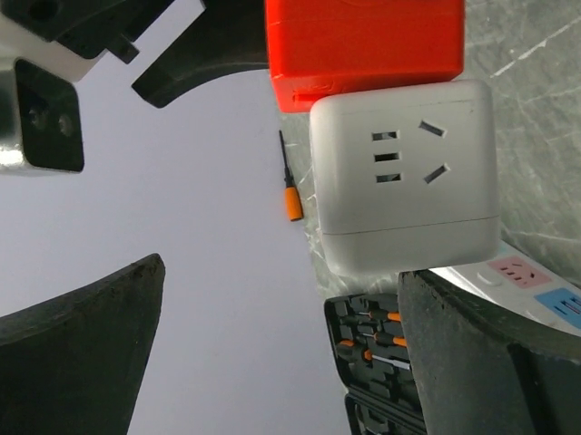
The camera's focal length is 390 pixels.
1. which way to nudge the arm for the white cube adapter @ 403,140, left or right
right
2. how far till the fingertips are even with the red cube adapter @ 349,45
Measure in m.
0.031
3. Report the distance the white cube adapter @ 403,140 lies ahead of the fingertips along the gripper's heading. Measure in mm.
12
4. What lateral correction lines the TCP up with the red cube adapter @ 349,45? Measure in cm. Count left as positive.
-2.1
